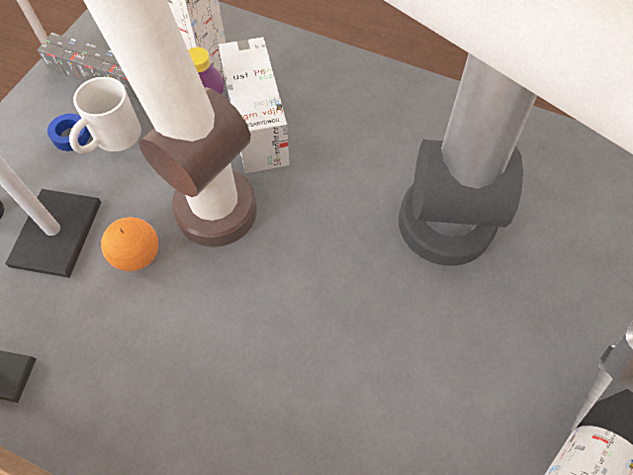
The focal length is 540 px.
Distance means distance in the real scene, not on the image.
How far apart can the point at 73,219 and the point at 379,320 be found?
41.8 centimetres

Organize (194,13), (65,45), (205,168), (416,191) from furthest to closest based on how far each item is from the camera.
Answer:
(65,45) → (194,13) → (416,191) → (205,168)

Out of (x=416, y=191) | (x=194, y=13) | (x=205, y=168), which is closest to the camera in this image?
(x=205, y=168)

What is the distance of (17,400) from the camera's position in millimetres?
612

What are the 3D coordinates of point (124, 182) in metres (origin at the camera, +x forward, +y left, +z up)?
(0.754, 0.268, 0.077)

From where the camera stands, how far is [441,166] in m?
0.59

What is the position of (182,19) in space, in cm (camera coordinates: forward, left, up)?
(71.0, 17.6, 28.7)

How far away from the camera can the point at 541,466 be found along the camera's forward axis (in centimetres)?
59.3

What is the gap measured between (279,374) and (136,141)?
1.317 ft

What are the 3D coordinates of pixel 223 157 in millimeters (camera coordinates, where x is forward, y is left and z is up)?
(581, 100, 86)

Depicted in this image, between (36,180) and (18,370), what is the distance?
0.894ft

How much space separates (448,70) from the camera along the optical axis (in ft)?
6.06

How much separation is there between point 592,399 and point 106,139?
2.185 ft

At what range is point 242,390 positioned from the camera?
626 mm

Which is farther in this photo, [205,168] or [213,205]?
[213,205]

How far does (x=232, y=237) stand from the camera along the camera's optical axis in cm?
69.9

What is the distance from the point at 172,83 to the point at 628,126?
1.230 feet

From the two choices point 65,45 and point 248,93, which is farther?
point 65,45

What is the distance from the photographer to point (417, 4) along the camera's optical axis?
0.29 metres

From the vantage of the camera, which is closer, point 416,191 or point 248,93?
point 416,191

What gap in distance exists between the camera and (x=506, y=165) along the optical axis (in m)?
0.59

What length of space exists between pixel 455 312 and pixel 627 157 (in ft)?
1.20

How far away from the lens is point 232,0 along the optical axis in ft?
6.54
